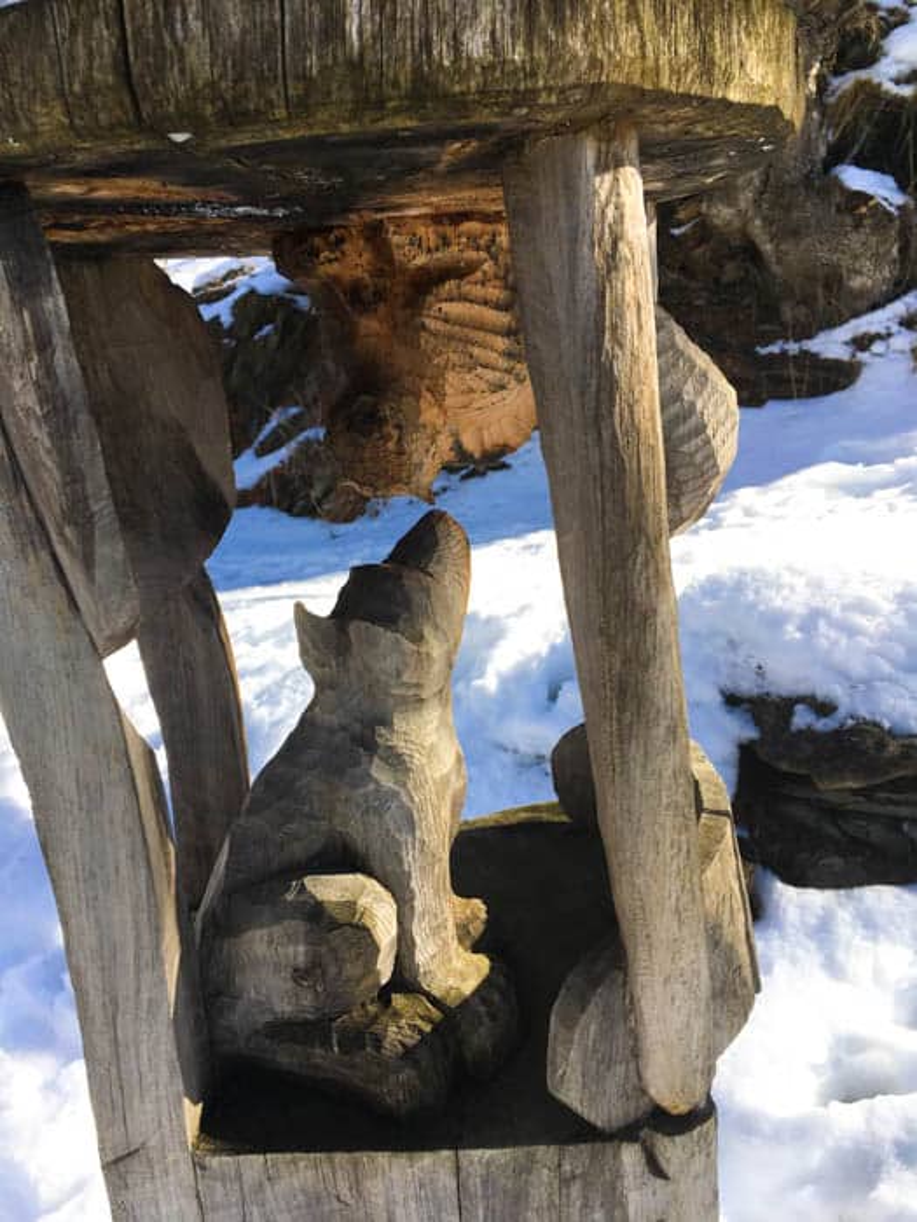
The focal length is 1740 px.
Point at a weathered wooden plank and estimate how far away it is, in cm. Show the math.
Location: (619, 568)
Edges: (570, 142), (682, 1105)
Apparent span = √((682 − 570)² + (1105 − 142)²) = 969 px
Actual span ≈ 68.1 cm
Distance from the camera = focal length × actual span / apparent span = 1740 × 68.1 / 969 = 122.3 cm
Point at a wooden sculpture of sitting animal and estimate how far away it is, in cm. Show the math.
Location: (357, 821)
Edges: (289, 1067), (430, 512)
Apparent span = √((430 − 289)² + (1067 − 512)²) = 573 px
Actual span ≈ 46.1 cm
Distance from the camera = focal length × actual span / apparent span = 1740 × 46.1 / 573 = 140.0 cm
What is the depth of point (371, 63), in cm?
104.0
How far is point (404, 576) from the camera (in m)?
1.451
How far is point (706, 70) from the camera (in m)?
1.114
